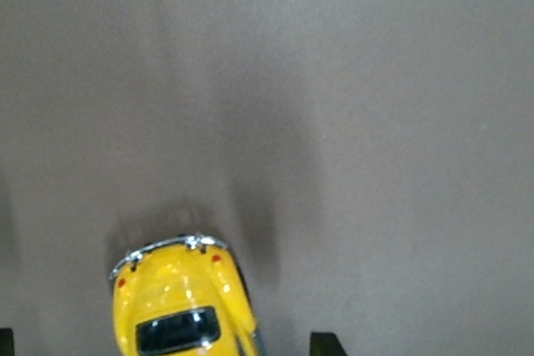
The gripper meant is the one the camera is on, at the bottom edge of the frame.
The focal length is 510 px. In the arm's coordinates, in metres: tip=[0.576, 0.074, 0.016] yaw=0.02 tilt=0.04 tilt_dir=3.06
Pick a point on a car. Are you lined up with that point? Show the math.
Car: pixel (184, 317)
Spot straight below the gripper: (166, 343)
Offset right in the picture ≈ 0.006 m
Offset up in the picture ≈ 0.016 m
Picture right, in the arm's axes = (cos(yaw), sin(yaw)) = (cos(0.02), sin(0.02)) = (1.000, 0.020)
Picture up, in the arm's axes = (-sin(yaw), cos(yaw)) = (-0.020, 1.000)
Move = offset right × picture right + offset up × picture up = 0.006 × (1.000, 0.020) + 0.016 × (-0.020, 1.000) = (0.006, 0.016) m
Target = tip + move = (0.576, 0.074) + (0.006, 0.016) = (0.582, 0.090) m
Length of the move = √(0.006² + 0.016²) = 0.017 m
Lined up (within 0.02 m)? 0.017 < 0.02, so yes
